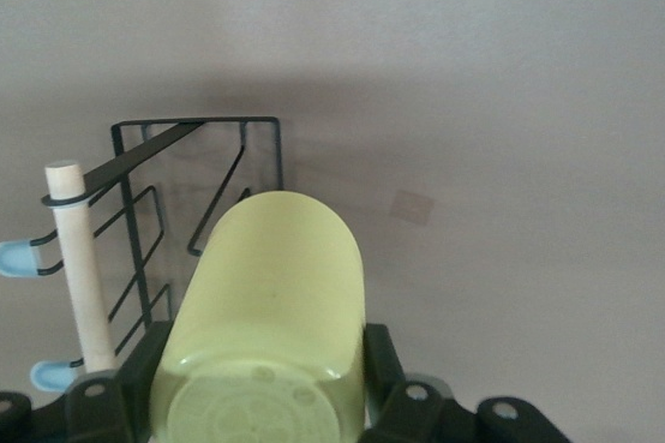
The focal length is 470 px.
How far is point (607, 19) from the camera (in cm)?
30.4
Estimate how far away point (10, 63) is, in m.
0.361
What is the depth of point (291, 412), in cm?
11.2
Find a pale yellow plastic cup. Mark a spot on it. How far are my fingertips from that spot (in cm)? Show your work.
Where the fingertips would meet: at (272, 345), depth ≈ 16.4 cm
Pale yellow plastic cup: at (258, 383), depth ≈ 11.1 cm
Forward = object depth − fingertip depth = 11.1 − 16.4 = -5.3 cm
Right of the fingertips ≈ 0.0 cm
Down from the fingertips ≈ -1.0 cm
Distance = √(forward² + right² + down²) = √((-5.3)² + 0.0² + (-1.0)²) = 5.4 cm
